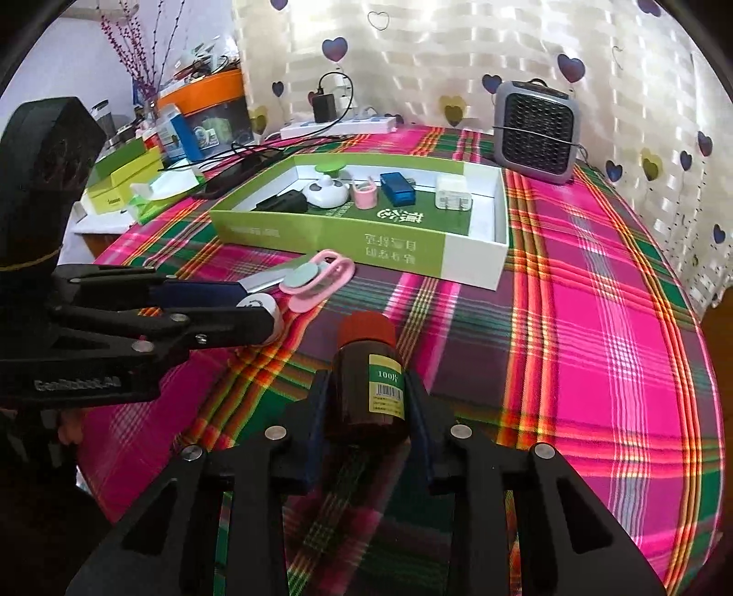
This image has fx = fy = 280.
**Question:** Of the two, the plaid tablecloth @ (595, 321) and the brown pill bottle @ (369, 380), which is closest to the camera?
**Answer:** When the plaid tablecloth @ (595, 321) and the brown pill bottle @ (369, 380) are compared by distance to the camera, the closer is the brown pill bottle.

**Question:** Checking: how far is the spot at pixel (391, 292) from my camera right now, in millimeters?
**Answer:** Seen from the camera, the spot at pixel (391, 292) lies at a depth of 174 mm.

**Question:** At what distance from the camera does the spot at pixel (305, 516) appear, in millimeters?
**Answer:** The distance between the lens and the spot at pixel (305, 516) is 90 mm.

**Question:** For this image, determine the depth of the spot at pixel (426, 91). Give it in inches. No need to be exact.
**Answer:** The camera is separated from the spot at pixel (426, 91) by 18 in.

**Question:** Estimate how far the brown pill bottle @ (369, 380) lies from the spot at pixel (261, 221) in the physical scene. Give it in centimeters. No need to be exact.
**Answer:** The Euclidean distance from the spot at pixel (261, 221) to the brown pill bottle @ (369, 380) measures 16 cm.

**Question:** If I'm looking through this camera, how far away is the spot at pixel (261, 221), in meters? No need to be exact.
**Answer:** From the viewpoint of this photo, the spot at pixel (261, 221) is 0.20 m away.

